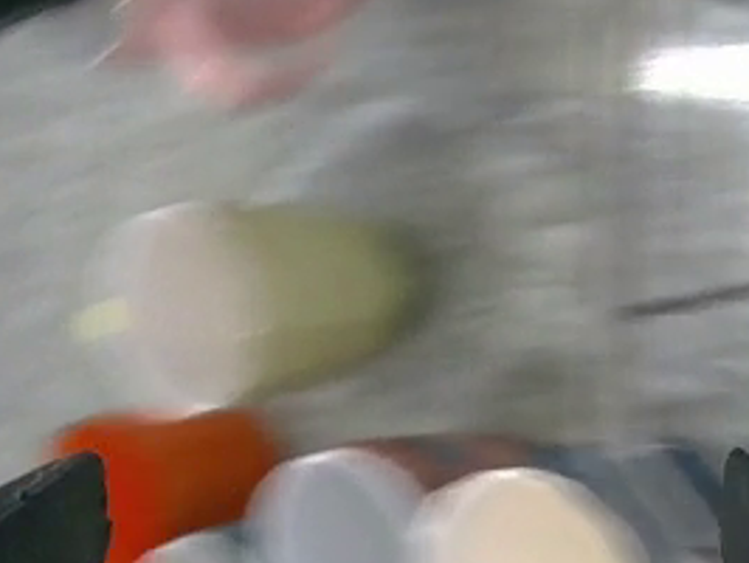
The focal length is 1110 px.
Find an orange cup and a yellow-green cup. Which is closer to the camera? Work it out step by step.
Orange cup: at (184, 474), depth ≈ 51.1 cm
Yellow-green cup: at (277, 305), depth ≈ 42.1 cm
Compare the depths: 42.1 < 51.1
Answer: yellow-green cup
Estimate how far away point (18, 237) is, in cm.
67.4
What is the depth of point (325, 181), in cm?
52.8
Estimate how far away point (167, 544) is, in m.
0.461
